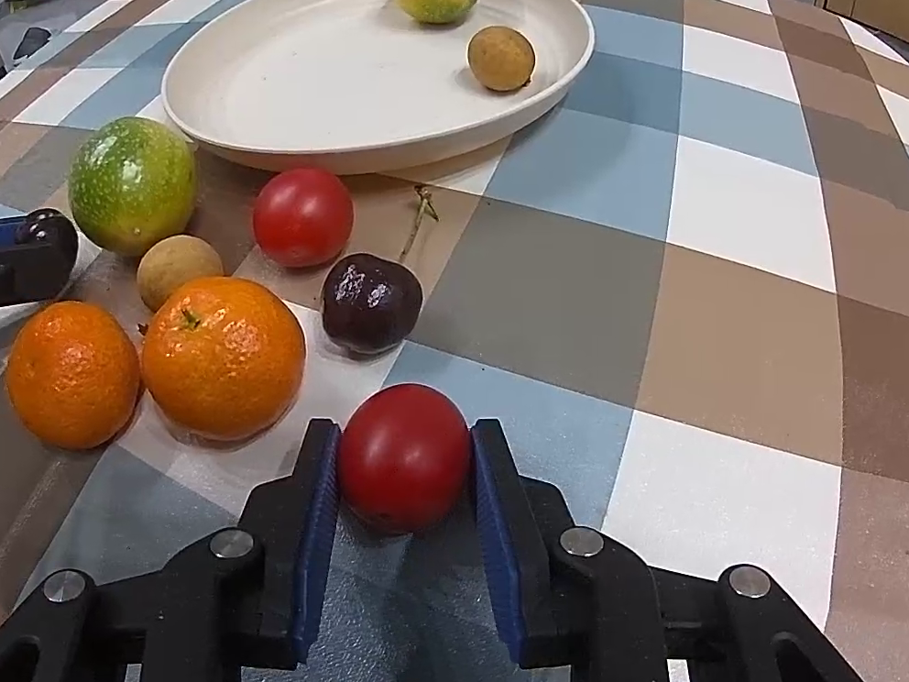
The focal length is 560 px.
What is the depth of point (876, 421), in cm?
11.8
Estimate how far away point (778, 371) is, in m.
0.135
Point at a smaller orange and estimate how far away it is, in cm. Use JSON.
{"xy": [72, 376], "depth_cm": 12.5}
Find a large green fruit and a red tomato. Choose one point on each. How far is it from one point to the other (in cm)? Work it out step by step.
Large green fruit: pixel (134, 177), depth ≈ 16.0 cm
Red tomato: pixel (403, 458), depth ≈ 10.3 cm
Difference across the image ≈ 10.9 cm
Depth difference = 16.0 - 10.3 = 5.7 cm
Total distance = √(difference across the image² + depth difference²) = √(10.9² + 5.7²) = 12.3 cm
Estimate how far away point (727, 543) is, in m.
0.109
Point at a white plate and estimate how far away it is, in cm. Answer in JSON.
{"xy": [312, 73], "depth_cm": 25.6}
